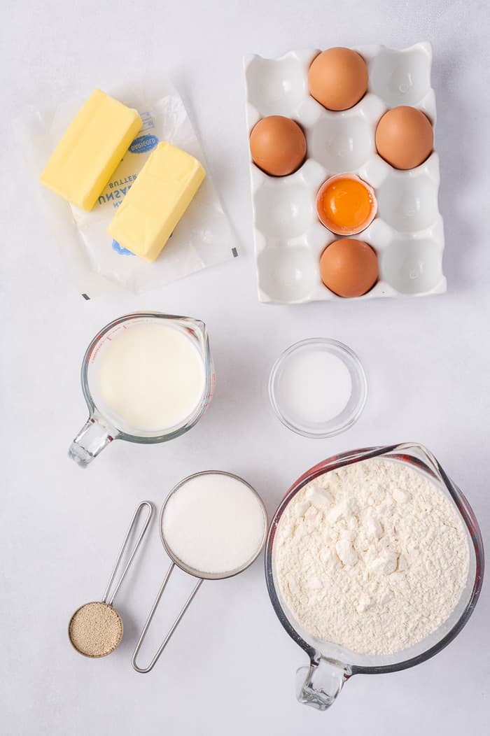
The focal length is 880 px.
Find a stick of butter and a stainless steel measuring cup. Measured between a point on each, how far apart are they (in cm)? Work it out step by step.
Stick of butter: pixel (91, 150), depth ~ 65.1 cm
Stainless steel measuring cup: pixel (190, 570), depth ~ 64.8 cm
Offset in the image plane ~ 32.0 cm
Depth offset = 65.1 - 64.8 = 0.3 cm
Distance = sqrt(offset in the image plane**2 + depth offset**2) = sqrt(32.0**2 + 0.3**2) = 32.0 cm
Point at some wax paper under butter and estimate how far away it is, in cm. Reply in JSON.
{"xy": [91, 227], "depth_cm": 67.6}
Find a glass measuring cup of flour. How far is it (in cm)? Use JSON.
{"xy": [336, 655], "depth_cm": 59.1}
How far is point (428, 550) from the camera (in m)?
0.57
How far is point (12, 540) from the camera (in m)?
0.69
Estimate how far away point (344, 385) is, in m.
0.66
